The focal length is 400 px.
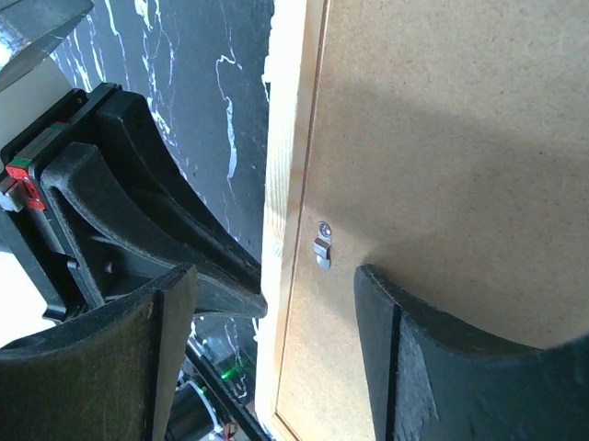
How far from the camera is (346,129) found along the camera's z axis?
13.2 cm

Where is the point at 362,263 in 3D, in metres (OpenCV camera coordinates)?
(0.026, 0.016, 0.151)

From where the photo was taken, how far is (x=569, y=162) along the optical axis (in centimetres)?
8.6

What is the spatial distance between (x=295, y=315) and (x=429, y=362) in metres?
0.141

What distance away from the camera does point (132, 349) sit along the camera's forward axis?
0.287ft

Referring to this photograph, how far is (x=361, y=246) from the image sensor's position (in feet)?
0.486

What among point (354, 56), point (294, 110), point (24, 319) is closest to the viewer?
point (354, 56)

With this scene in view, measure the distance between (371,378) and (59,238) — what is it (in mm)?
129

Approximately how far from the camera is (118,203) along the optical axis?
15.9 cm

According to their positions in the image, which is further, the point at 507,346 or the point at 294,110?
the point at 294,110

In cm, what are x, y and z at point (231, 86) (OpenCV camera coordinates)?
(-3.0, -6.4, 19.2)

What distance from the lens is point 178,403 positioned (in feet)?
1.446

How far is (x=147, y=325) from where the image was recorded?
97mm

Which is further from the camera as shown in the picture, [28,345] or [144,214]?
[144,214]

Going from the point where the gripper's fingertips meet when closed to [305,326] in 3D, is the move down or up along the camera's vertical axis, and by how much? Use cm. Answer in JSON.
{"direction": "down", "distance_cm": 3.5}

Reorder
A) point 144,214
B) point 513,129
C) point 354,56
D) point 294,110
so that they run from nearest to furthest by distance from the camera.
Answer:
point 513,129
point 354,56
point 294,110
point 144,214

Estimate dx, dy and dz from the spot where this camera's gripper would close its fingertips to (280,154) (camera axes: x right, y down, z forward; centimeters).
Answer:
(0.2, -4.5, 0.7)

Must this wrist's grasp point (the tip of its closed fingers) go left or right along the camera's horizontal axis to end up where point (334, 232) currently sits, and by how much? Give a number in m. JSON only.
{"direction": "right", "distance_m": 0.024}

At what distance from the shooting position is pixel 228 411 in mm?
440

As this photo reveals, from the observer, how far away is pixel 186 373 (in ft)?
1.628

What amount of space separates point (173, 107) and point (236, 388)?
0.273 m

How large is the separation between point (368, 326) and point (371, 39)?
84 millimetres

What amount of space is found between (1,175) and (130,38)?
0.161 meters

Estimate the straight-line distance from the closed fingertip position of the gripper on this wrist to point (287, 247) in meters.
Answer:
0.033

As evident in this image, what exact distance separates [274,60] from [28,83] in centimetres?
8.9

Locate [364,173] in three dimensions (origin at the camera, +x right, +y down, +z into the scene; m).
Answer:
(0.023, -0.016, 0.133)

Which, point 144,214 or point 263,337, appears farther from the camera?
point 263,337
